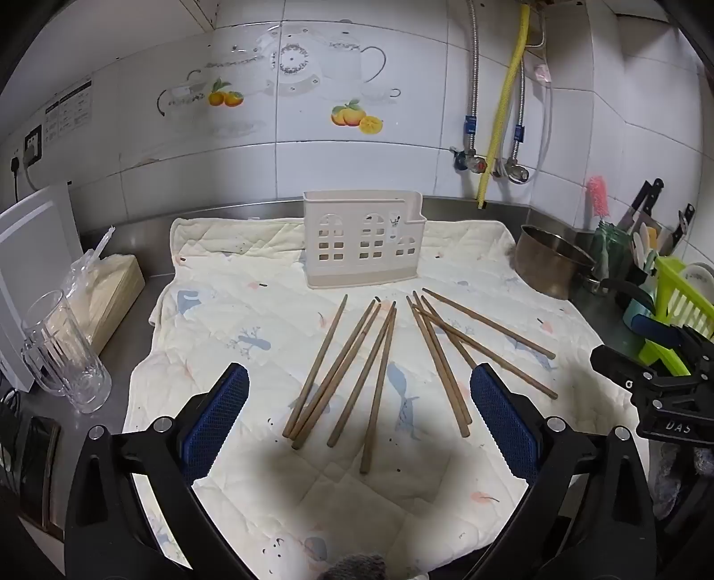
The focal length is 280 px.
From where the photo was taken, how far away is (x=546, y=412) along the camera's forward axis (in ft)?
0.770

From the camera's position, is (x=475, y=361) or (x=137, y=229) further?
(x=137, y=229)

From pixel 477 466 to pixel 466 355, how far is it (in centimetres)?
14.8

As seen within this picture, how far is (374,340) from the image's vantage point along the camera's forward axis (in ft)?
1.117

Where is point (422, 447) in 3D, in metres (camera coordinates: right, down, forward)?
(0.058, 0.145, 0.216)

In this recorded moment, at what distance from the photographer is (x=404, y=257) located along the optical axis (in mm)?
451

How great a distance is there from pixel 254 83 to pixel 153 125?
0.206 m

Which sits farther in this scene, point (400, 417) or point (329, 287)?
point (329, 287)

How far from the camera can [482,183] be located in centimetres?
56.4

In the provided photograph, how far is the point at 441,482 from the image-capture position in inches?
7.20

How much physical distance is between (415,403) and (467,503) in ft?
0.394

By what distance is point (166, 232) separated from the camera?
421 mm

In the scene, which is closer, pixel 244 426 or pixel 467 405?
pixel 244 426

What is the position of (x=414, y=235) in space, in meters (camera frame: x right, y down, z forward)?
(0.089, -0.085, 0.434)

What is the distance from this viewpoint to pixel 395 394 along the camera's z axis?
27.1cm

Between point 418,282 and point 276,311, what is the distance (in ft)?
0.797

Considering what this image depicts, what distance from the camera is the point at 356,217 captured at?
0.385 m
